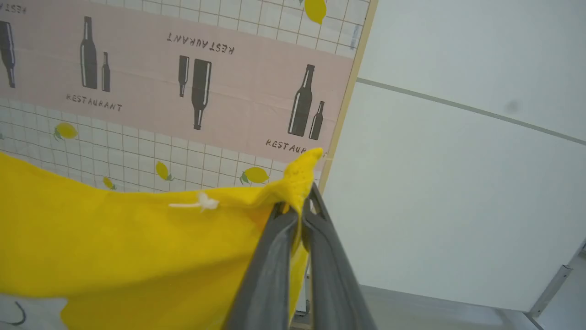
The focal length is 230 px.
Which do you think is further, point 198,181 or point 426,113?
point 426,113

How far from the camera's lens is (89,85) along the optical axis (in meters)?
0.61

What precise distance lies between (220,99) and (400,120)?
0.59 meters

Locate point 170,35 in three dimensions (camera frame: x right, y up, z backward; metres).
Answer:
(-0.313, 0.328, -0.562)

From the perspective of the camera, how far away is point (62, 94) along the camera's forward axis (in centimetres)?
62.0

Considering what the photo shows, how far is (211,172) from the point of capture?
0.67 m

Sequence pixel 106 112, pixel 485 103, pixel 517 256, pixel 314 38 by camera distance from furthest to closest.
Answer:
pixel 517 256 → pixel 485 103 → pixel 106 112 → pixel 314 38

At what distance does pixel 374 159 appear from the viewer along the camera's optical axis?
815 millimetres

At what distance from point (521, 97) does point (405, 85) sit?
1.300 ft

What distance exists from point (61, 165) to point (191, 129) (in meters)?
0.47

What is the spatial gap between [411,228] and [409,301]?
0.41 metres

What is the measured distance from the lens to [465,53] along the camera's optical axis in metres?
0.69

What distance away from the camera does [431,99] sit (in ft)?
2.44

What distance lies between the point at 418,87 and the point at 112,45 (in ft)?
2.96

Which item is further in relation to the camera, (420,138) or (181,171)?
(420,138)

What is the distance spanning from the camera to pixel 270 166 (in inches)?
25.83

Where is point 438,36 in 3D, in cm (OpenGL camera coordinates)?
(44.9, 39.7, -68.3)

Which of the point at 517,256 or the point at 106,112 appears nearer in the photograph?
the point at 106,112

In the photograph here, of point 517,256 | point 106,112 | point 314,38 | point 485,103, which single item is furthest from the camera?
point 517,256

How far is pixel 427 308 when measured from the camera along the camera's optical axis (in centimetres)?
104.2

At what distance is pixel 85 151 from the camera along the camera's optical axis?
67.3 cm

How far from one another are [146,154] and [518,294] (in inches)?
63.62

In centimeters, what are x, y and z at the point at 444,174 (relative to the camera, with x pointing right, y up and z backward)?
(55.3, -3.3, -82.0)
